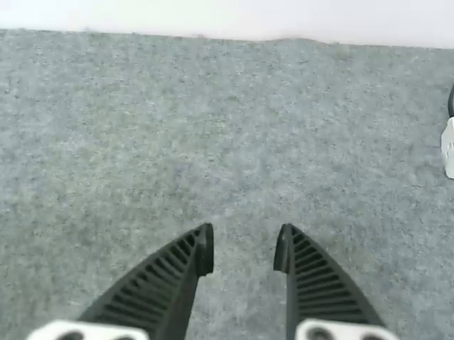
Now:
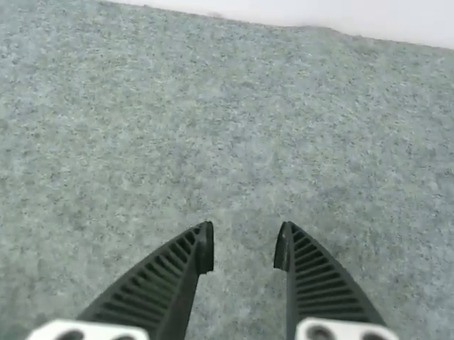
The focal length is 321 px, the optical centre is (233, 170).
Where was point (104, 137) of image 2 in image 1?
[104, 159]
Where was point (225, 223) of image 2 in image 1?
[220, 228]
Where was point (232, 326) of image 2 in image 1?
[231, 322]
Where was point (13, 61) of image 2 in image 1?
[15, 96]
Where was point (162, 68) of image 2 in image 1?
[153, 90]
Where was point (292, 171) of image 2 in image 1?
[279, 175]
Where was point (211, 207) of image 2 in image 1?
[206, 215]
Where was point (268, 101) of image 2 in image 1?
[253, 112]
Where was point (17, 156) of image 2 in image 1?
[25, 183]
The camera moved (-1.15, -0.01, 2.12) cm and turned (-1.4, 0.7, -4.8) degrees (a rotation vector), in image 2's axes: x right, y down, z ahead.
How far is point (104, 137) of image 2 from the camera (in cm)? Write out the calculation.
In image 1: (104, 159)
Lens distortion: small
With the camera's turn undone = (104, 159) rotated by (1.4, -0.7, 4.8) degrees = (101, 140)
Shift in x = 101 - 104 = -3 px, too small to triangulate
Estimated depth ~ 26.1 cm
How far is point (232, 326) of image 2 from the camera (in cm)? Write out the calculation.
In image 1: (231, 322)
Lens distortion: small
With the camera's turn undone = (231, 322) rotated by (1.4, -0.7, 4.8) degrees = (215, 312)
Shift in x = 215 - 232 = -17 px
Pixels from centre = 215 - 233 = -18 px
Depth = (focal length * move right - pixels from centre * move ahead) / shift = (321 * (-1.15) - (-18) * 2.12) / (-17) = (-369.15 - (-38.16)) / (-17) = -330.99 / (-17) = 19.5 cm
